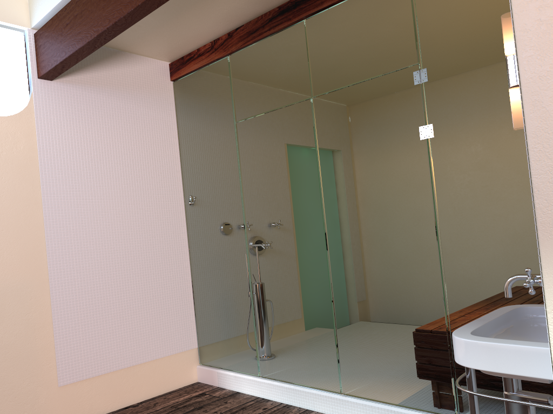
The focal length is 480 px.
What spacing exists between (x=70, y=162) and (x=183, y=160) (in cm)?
87

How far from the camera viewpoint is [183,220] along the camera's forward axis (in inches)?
147

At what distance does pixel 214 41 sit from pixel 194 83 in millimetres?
356

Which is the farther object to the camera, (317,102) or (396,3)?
(317,102)

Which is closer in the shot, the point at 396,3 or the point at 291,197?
the point at 396,3

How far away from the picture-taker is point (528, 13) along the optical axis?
1099 mm

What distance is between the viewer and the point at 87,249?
10.4 ft

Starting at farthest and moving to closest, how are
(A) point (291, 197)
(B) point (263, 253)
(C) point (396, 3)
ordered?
1. (B) point (263, 253)
2. (A) point (291, 197)
3. (C) point (396, 3)

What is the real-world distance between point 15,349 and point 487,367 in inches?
102

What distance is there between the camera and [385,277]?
2.56 m

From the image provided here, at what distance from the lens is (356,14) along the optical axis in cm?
264

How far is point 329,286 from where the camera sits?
2.82m

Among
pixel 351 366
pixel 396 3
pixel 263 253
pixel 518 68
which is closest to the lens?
pixel 518 68

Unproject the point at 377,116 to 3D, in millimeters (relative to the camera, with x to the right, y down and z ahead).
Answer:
(538, -588, 2555)

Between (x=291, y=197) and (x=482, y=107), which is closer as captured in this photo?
(x=482, y=107)

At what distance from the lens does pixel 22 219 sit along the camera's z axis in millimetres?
2886

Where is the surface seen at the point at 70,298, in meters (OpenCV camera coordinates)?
(-1.31, 0.47, 3.05)

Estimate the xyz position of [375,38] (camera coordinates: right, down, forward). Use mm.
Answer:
(528, -1009, 2561)

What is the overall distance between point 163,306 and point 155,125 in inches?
54.1

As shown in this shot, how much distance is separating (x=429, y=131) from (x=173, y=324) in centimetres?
231

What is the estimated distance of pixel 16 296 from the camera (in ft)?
9.28

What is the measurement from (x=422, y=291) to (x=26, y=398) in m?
2.37

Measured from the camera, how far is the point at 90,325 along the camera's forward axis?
3140 mm
